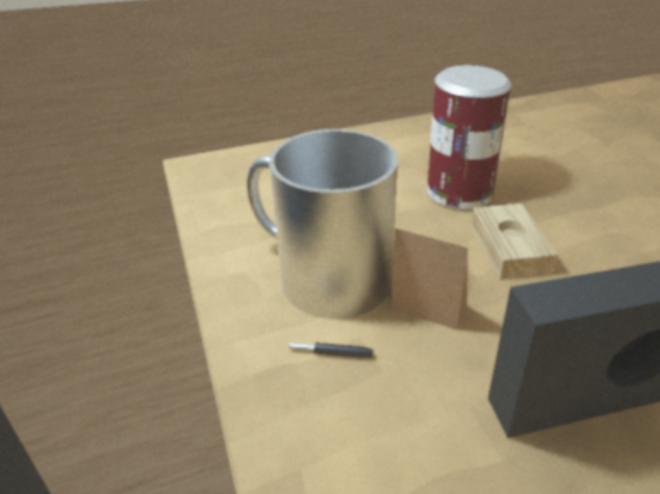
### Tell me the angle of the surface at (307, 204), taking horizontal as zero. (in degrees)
90

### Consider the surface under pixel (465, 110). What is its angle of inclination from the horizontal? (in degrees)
90

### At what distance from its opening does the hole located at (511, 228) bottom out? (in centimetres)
1.0

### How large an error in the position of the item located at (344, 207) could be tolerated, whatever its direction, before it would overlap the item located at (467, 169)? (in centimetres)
9.5

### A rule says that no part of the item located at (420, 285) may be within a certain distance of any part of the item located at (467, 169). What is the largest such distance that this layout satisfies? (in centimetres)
11.6

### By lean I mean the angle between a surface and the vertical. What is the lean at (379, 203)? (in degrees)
0

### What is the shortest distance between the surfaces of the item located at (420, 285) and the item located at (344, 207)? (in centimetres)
0.8

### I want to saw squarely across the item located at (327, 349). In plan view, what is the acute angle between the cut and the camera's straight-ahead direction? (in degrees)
9

